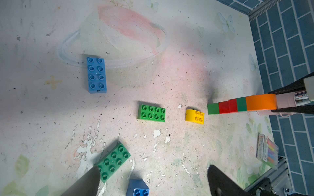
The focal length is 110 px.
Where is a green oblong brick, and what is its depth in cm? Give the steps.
Pixel: (151, 112)
Opposite edges: (138, 111), (165, 115)
Size in pixels = √((165 - 138)² + (115 - 111)²) = 27 px
True size ≈ 6.5 cm
Depth = focal length × true size / size in pixels = 110 × 6.5 / 27 = 26.5 cm
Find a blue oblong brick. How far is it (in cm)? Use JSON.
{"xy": [96, 75], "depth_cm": 21.5}
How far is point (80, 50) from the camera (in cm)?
22.6
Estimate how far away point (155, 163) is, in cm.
26.3
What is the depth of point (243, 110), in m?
0.27
